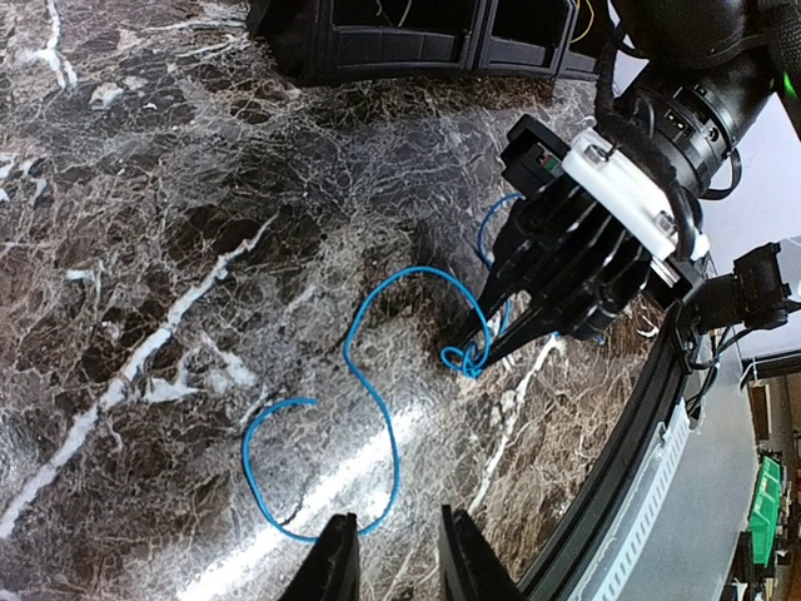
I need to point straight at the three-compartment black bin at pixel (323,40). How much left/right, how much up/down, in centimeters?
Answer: left 3.2, then up 12.5
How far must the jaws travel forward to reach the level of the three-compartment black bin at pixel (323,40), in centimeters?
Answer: 13.0
